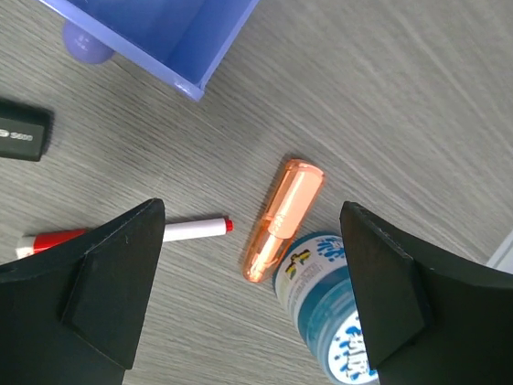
1. Along the approach axis only, how far from the fingertips to the blue tray at (167, 5)? (in cm) Leave out the unit.
8.6
2. Exercise: find the lateral displacement from the fingertips to the blue tray at (167, 5). (in cm)
left by 4.1
3. Is the round blue-lidded pot at (312, 282) less than 18 cm from the gripper's fingertips? (Y/N)
Y
